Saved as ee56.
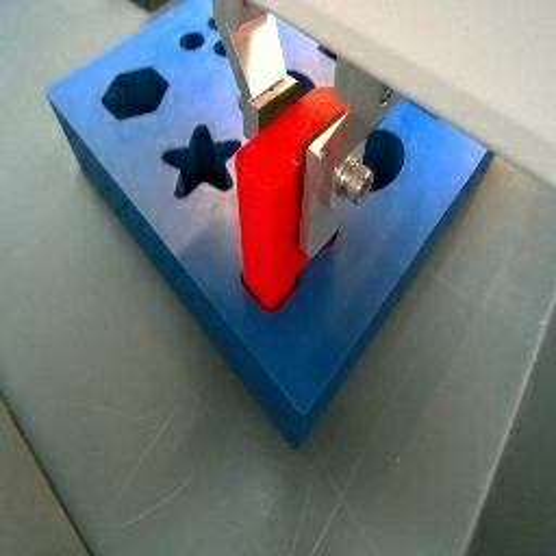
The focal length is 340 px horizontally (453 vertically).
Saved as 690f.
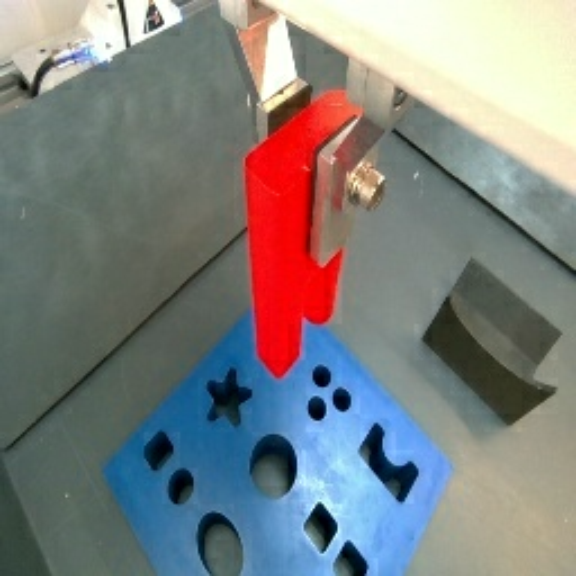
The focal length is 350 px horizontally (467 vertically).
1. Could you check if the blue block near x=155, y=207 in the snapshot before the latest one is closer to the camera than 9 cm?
no
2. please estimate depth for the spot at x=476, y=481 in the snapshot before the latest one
16.9 cm
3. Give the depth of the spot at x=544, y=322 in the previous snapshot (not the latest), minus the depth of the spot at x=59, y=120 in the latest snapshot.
-13.4 cm
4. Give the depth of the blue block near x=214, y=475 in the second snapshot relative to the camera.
31.1 cm
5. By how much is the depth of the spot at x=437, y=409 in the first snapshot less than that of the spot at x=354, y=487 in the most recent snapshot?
13.0 cm
